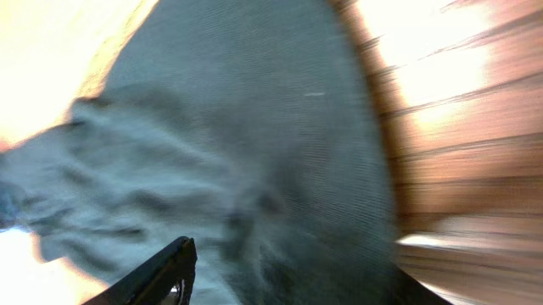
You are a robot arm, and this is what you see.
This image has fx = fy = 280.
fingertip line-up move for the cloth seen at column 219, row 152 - 2.1 centimetres to the left, 2.1 centimetres up
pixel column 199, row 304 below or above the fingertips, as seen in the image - below
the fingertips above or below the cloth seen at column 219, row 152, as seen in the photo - below
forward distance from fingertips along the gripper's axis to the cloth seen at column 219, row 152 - 3.5 centimetres
